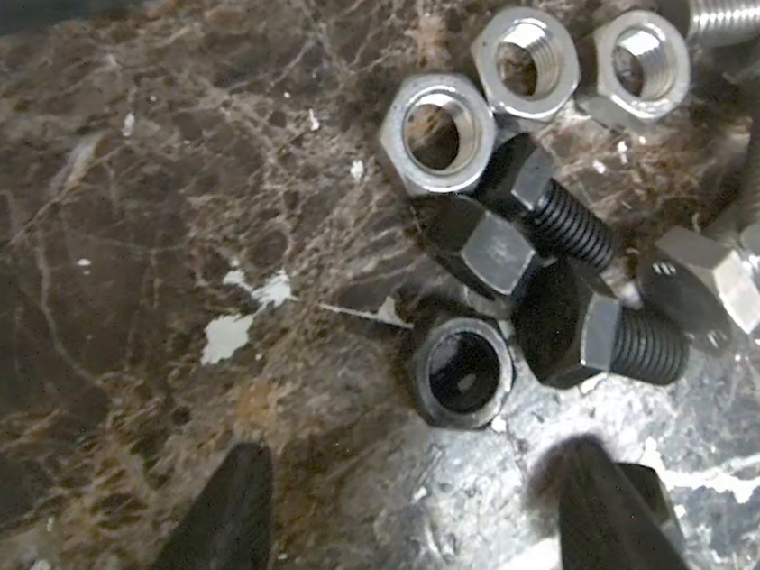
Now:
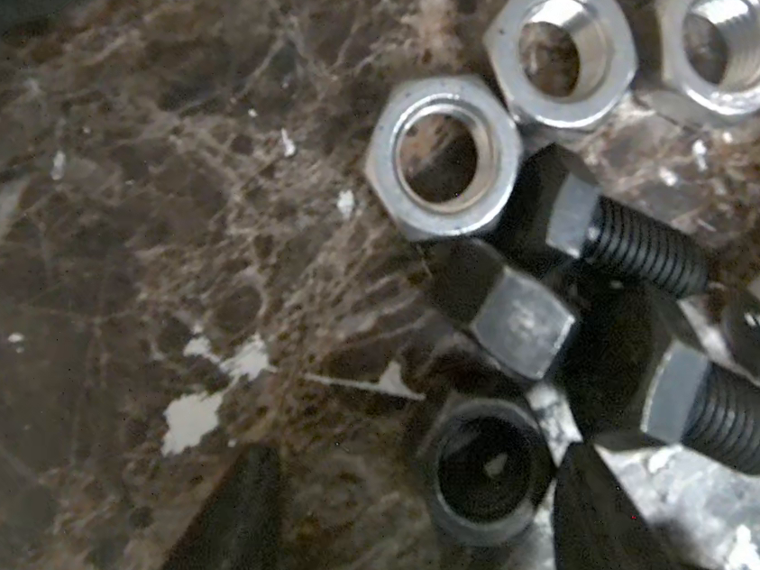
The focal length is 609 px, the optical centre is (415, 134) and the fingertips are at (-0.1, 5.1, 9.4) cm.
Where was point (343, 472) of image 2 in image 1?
[347, 384]
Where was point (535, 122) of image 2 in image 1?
[506, 112]
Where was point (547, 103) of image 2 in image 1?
[516, 98]
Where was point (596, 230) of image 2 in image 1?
[545, 199]
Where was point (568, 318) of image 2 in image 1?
[530, 252]
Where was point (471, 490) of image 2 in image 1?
[450, 395]
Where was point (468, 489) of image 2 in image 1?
[447, 394]
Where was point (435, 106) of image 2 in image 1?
[433, 96]
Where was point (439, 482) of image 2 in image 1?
[428, 381]
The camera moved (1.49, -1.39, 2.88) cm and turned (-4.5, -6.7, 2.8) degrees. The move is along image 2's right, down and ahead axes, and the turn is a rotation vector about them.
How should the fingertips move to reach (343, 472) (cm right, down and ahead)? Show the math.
Match in image 1: (347, 384)
Lens distortion: small
Without the rotation = (347, 384) rotated by (4.5, 6.7, -2.8) degrees = (430, 330)
Shift in y = 330 - 472 = -142 px
Pixels from centre = 330 - 134 = 196 px
Depth = (focal length × move down - pixels from centre × move ahead) / shift = (609 × (-1.39) - 196 × 2.88) / (-142) = (-846.51 - 564.48) / (-142) = -1410.99 / (-142) = 9.9 cm
Right of the camera ≈ -1.2 cm
Down from the camera ≈ 5.2 cm
Offset = (right, down, depth) - fingertips = (-1.2, 5.2, 9.9) - (-0.1, 5.1, 9.4) = (-1.1, 0.1, 0.5) cm
Would closing now pinch that exact spot? yes
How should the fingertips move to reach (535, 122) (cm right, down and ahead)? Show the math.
Match in image 1: (506, 112)
Lens distortion: small
Without the rotation = (506, 112) rotated by (4.5, 6.7, -2.8) degrees = (579, 56)
Shift in y = 56 - 122 = -66 px
Pixels from centre = 56 - 134 = -78 px
Depth = (focal length × move down - pixels from centre × move ahead) / shift = (609 × (-1.39) - (-78) × 2.88) / (-66) = (-846.51 - (-224.64)) / (-66) = -621.87 / (-66) = 9.4 cm
Right of the camera = (x - centre x) × depth / focal length = (535 - 415) × 9.4 / 609 = 1.9 cm
Down from the camera = (y - centre y) × depth / focal length = (122 - 134) × 9.4 / 609 = -0.2 cm
Offset = (right, down, depth) - fingertips = (1.9, -0.2, 9.4) - (-0.1, 5.1, 9.4) = (2.0, -5.3, 0.0) cm
Would closing now pinch that exact spot? no
